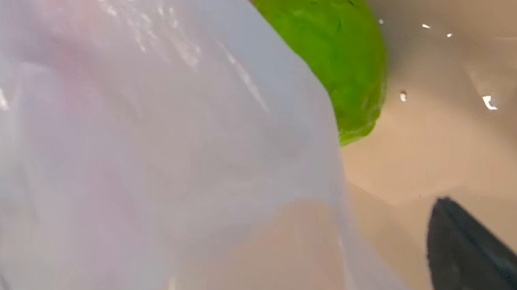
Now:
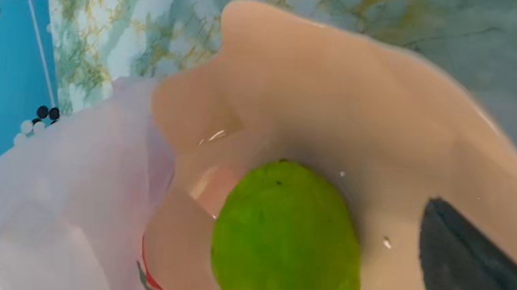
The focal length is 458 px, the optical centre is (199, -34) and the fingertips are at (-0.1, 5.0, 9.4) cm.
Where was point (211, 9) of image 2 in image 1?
out of view
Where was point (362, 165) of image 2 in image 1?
[413, 23]
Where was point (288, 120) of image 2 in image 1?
out of view
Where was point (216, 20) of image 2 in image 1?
out of view
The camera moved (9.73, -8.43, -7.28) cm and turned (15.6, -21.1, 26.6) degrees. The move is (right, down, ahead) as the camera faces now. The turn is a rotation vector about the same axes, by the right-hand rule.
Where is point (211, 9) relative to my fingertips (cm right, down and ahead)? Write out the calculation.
Same point in image 1: out of view, so can't triangulate
Estimated depth ≈ 33.6 cm
Right of the camera ≈ 0.9 cm
Down from the camera ≈ 3.0 cm
From the fingertips = (right, down, depth) - fingertips = (0.9, 3.0, 33.6) - (-0.1, 5.0, 9.4) = (1.0, -2.0, 24.2) cm
Between the fingers? no
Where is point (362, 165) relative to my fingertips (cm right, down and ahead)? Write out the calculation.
Same point in image 1: (413, 23)
Lens distortion: small
With the camera's turn undone = (413, 23) rotated by (-15.6, 21.1, -26.6) degrees = (729, 0)
Parallax in x = 729 - 362 = 367 px
Pixels from centre = 729 - 199 = 530 px
Depth = (focal length × move right - pixels from centre × move ahead) / parallax = (458 × 9.73 - 530 × (-7.28)) / 367 = (4456.34 - (-3858.4)) / 367 = 8314.74 / 367 = 22.7 cm
Right of the camera ≈ 8.0 cm
Down from the camera ≈ 9.3 cm
From the fingertips = (right, down, depth) - fingertips = (8.0, 9.3, 22.7) - (-0.1, 5.0, 9.4) = (8.1, 4.3, 13.3) cm
Between the fingers? no
